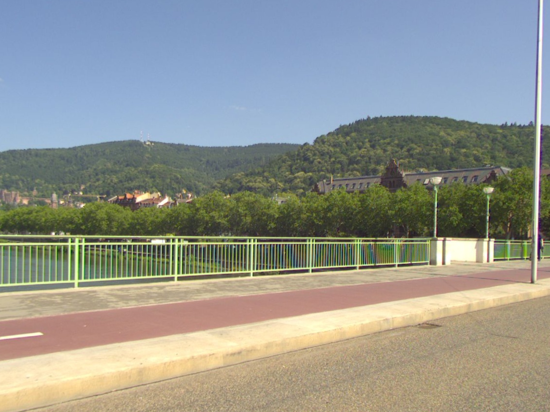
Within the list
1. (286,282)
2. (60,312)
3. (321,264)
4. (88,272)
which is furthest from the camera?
(321,264)

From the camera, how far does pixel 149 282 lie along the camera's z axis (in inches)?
429

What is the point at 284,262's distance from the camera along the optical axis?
45.8 ft

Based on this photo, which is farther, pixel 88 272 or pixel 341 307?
pixel 88 272

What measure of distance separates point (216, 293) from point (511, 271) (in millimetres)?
12288

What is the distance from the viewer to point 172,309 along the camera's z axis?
25.1 feet

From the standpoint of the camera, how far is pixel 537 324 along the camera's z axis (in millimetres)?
8703

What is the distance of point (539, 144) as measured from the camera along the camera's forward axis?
14.9 metres

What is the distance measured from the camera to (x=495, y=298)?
1102 cm

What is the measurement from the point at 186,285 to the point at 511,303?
24.2 feet

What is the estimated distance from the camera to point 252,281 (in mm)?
11829

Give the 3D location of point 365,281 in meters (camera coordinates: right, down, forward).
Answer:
(2.29, 1.89, 12.65)

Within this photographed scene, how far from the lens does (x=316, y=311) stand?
8.09 meters

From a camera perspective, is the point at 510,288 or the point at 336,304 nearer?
the point at 336,304

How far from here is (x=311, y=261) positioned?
14.9 metres

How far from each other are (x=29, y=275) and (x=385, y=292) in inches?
290

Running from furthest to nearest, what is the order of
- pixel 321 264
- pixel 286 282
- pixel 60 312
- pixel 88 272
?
pixel 321 264 > pixel 286 282 > pixel 88 272 > pixel 60 312

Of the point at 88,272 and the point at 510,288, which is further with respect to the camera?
the point at 510,288

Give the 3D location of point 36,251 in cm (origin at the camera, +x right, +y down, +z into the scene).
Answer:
(-454, 84, 878)

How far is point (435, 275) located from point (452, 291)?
3.96 meters

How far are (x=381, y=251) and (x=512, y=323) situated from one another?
29.2 ft

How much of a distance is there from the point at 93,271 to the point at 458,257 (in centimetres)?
1865

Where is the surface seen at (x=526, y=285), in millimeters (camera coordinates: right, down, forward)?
(6706, 2078, 13660)
